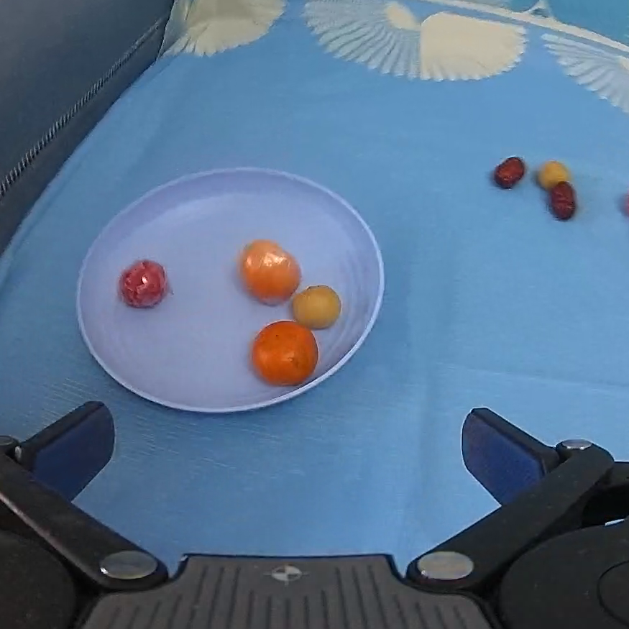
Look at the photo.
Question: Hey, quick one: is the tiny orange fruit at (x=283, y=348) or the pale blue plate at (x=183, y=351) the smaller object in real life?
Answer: The tiny orange fruit

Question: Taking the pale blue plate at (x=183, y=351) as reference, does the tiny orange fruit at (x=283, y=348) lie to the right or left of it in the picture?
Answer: Right

